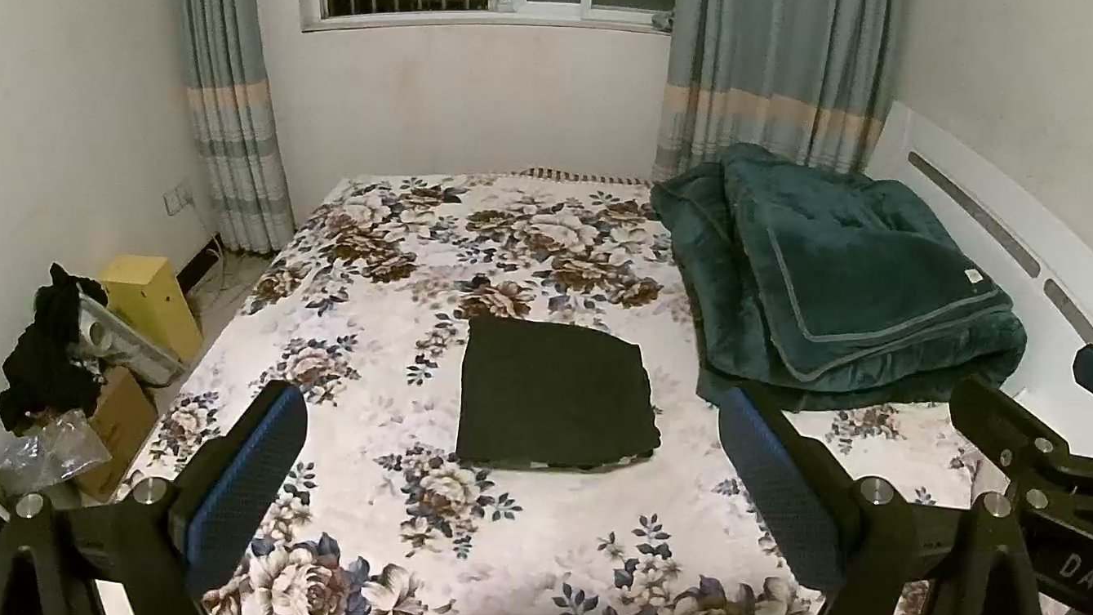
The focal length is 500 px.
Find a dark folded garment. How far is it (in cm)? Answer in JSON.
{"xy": [554, 395], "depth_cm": 77.5}
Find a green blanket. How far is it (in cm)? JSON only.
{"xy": [850, 287], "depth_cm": 76.1}
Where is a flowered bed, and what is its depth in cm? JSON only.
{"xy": [426, 541], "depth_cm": 63.6}
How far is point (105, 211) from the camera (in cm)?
139.0
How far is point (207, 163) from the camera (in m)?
1.863
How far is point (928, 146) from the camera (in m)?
1.173
